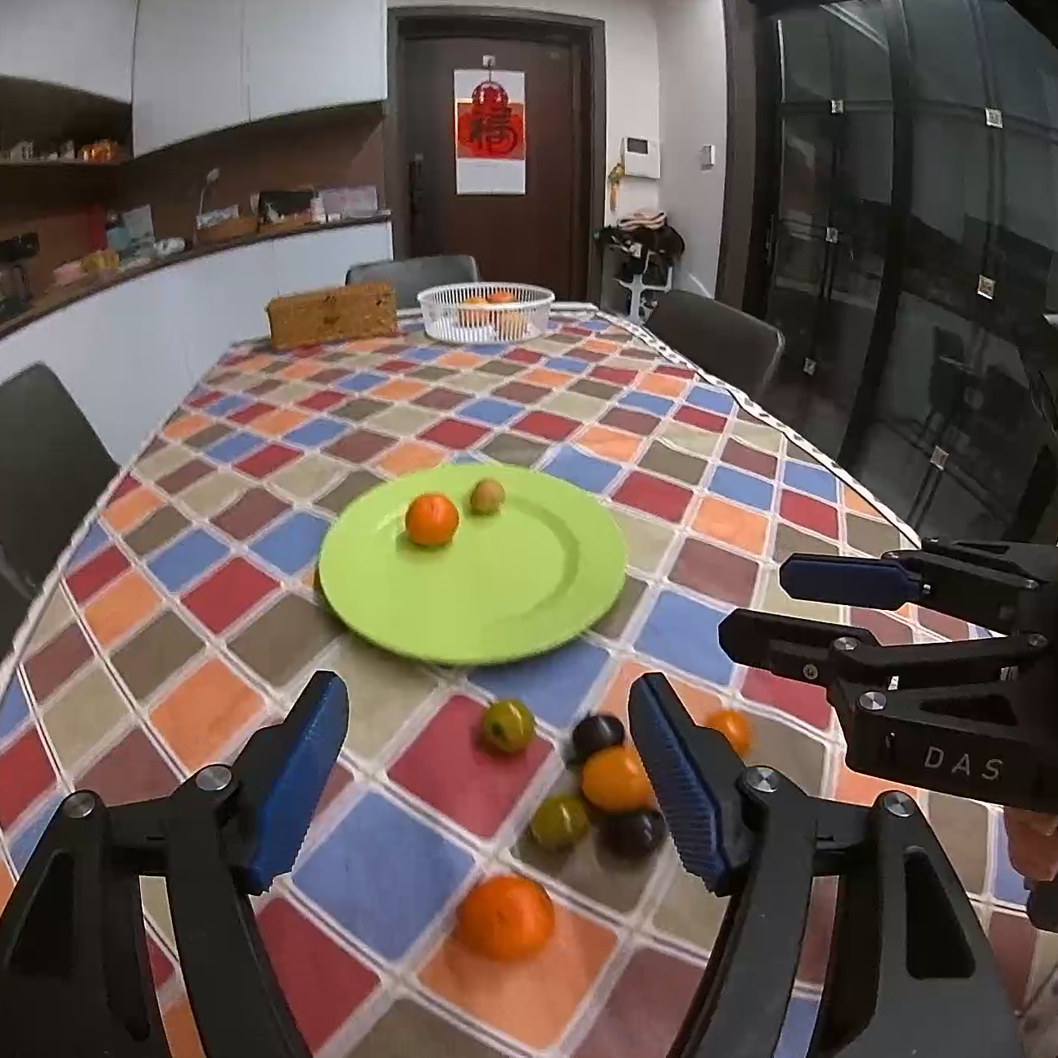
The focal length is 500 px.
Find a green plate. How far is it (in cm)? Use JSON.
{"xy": [527, 575], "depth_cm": 36.0}
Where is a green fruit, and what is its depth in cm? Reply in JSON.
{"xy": [509, 723], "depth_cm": 24.4}
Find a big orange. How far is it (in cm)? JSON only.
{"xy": [504, 915], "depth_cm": 16.0}
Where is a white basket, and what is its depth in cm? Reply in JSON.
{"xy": [454, 316], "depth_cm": 82.7}
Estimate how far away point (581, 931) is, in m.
0.176
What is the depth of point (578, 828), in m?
0.202
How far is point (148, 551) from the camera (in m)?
0.397
